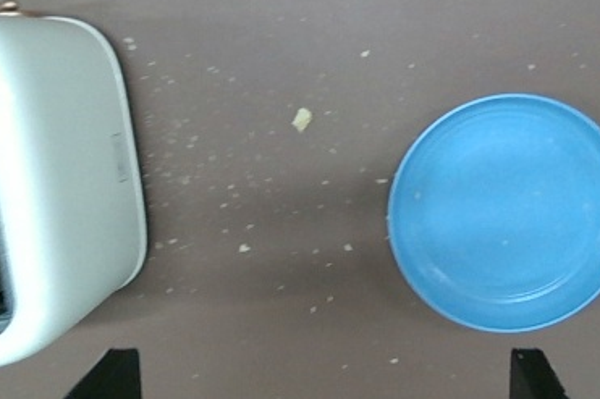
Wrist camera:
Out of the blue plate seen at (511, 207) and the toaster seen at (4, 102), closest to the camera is the toaster.
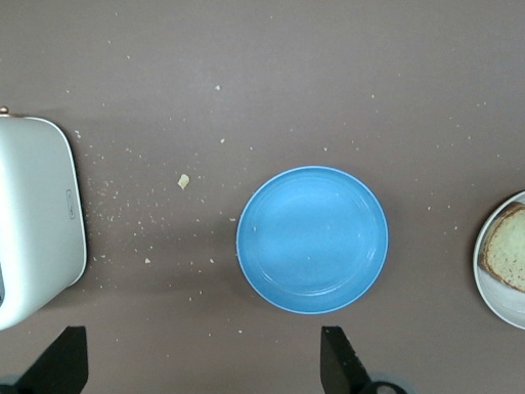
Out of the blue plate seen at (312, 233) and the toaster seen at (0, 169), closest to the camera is the toaster.
